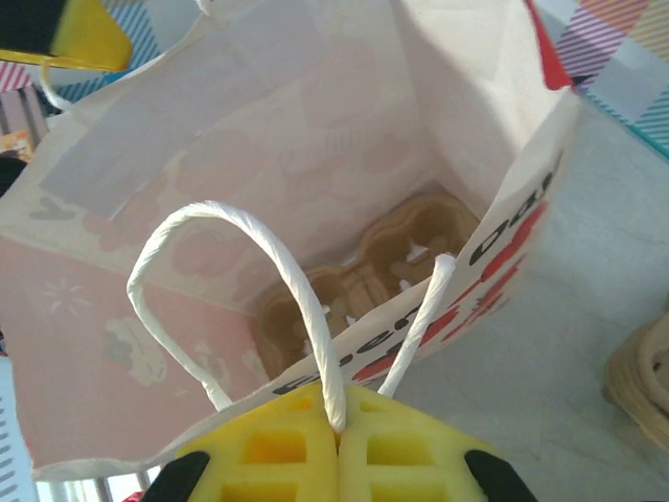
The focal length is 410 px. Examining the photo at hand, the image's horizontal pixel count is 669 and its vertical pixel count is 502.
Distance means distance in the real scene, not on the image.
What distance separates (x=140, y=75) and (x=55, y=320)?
4.39 inches

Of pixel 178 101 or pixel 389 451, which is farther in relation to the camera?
pixel 178 101

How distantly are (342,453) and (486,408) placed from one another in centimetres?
36.3

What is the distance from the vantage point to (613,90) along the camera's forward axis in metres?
0.61

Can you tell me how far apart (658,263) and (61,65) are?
1.926ft

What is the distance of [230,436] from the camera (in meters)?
0.07

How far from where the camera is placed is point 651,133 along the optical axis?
59.3 cm

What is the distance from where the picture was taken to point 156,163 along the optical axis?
0.681 feet

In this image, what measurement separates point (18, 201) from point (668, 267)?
601 millimetres

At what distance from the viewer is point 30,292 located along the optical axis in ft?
0.56

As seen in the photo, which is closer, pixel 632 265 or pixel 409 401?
pixel 409 401

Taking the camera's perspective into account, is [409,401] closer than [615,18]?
Yes

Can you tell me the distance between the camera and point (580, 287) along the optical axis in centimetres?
44.9

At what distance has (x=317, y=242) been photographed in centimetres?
34.2

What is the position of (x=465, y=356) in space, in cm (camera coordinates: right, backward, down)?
(13.3, -40.2, 10.2)

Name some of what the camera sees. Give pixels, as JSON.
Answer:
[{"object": "moulded brown pulp carrier", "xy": [366, 274]}]

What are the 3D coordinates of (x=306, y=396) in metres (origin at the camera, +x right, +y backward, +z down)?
(-0.005, -0.083, 0.029)

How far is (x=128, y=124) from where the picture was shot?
18.7cm
